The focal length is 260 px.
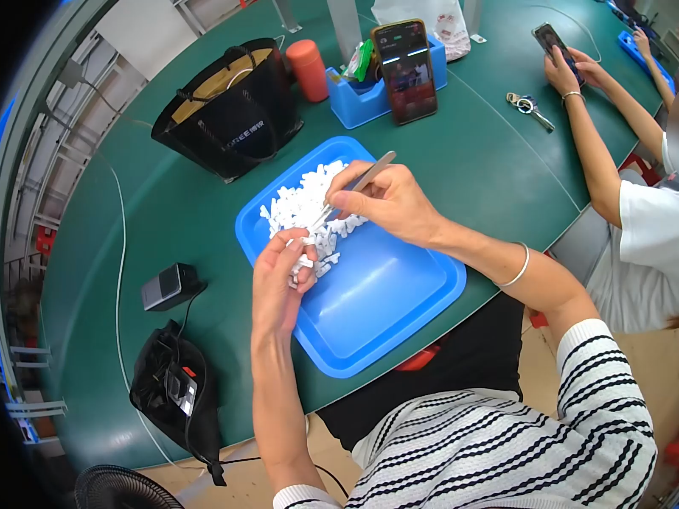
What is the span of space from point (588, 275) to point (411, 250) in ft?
1.63

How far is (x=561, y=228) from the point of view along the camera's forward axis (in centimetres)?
28.4

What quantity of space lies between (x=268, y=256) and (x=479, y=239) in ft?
0.79

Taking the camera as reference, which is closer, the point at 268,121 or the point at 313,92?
the point at 268,121

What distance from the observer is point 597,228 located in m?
0.36

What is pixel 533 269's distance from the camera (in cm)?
24.0

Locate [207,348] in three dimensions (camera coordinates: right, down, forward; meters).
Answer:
(-0.215, 0.147, 0.359)

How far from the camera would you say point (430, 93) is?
0.33m

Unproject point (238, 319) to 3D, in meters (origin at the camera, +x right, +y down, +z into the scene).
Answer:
(-0.172, 0.108, 0.408)

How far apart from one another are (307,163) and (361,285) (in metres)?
0.19

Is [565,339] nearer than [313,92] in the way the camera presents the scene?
Yes

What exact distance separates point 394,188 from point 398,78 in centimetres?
19.9

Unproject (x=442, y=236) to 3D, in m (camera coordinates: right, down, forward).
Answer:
(0.103, -0.018, 0.247)

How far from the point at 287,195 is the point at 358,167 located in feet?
0.56

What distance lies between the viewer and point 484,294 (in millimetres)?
304

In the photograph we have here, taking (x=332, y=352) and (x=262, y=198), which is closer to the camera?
(x=332, y=352)

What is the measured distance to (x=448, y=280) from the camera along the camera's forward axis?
0.31 meters

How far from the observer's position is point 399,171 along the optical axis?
0.23m

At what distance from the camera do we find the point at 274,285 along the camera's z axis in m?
0.28

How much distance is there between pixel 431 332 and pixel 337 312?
12.6cm

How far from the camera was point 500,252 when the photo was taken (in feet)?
0.81
